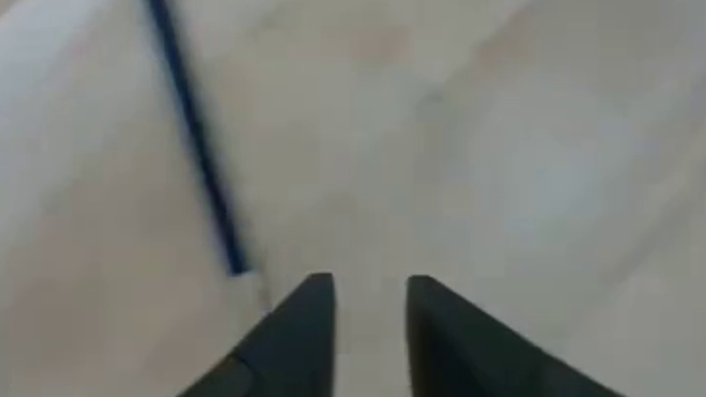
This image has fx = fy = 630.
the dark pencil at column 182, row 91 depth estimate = 15.4 cm
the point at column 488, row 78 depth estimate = 16.5 cm
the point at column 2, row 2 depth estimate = 15.1 cm
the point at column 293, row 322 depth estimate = 8.3 cm
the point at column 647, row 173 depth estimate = 16.8 cm
